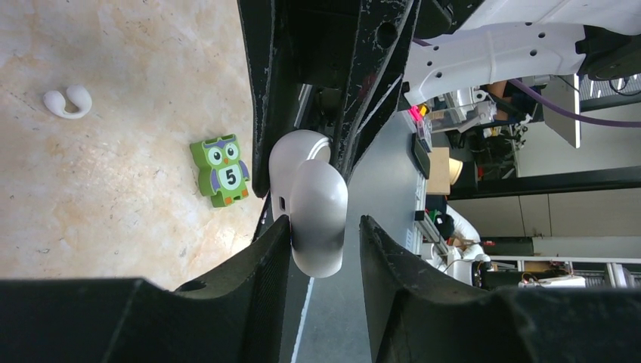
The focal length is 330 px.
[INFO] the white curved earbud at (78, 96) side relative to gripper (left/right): left
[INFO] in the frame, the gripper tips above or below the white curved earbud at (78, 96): below
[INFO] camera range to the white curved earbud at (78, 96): 236 mm
